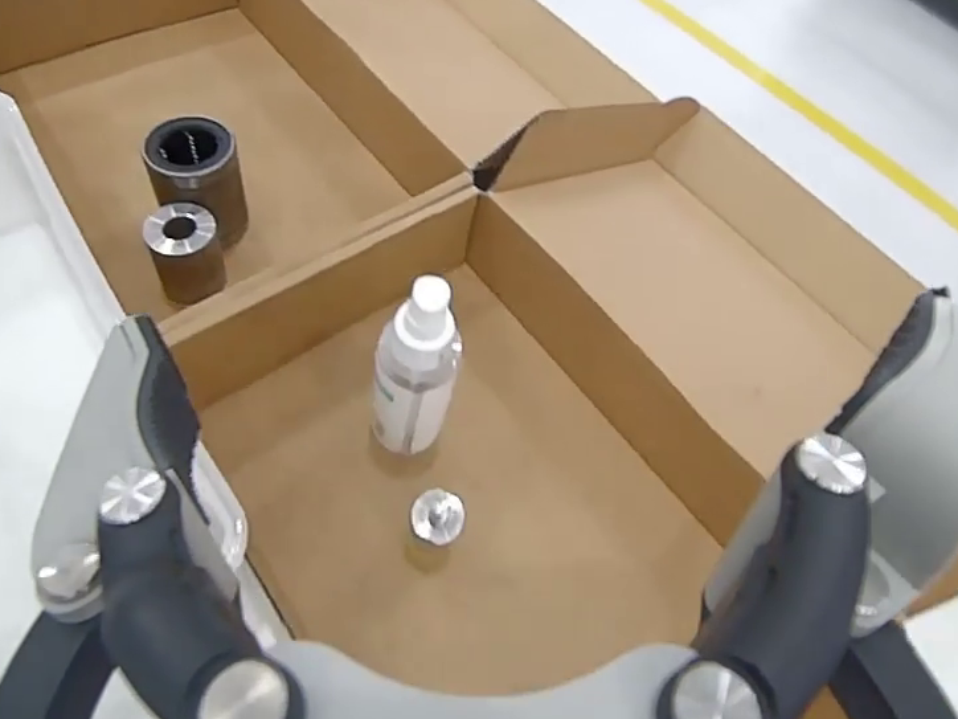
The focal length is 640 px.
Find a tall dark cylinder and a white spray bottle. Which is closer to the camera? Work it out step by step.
Tall dark cylinder: pixel (193, 166), depth: about 35.6 cm
White spray bottle: pixel (414, 371), depth: about 28.1 cm
Compare the depths: 28.1 < 35.6
Closer to the camera: white spray bottle
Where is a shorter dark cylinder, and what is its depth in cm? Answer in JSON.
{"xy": [185, 250], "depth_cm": 34.8}
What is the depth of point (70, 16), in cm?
46.1
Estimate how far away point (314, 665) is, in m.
0.06
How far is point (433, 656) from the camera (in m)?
0.30
